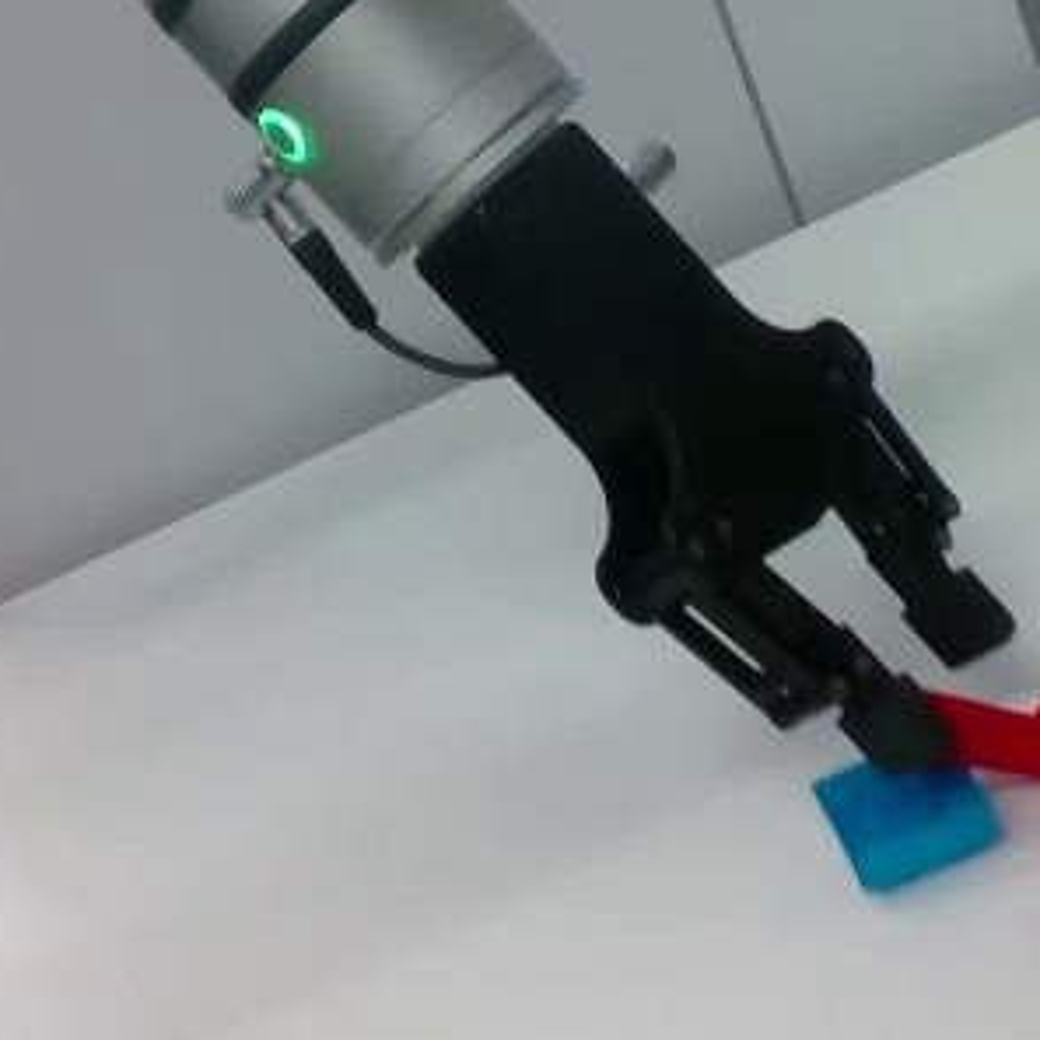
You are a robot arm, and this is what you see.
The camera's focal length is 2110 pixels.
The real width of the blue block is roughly 2.3 cm.
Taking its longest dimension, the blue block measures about 3.2 cm.
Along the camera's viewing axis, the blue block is 45.1 cm out.
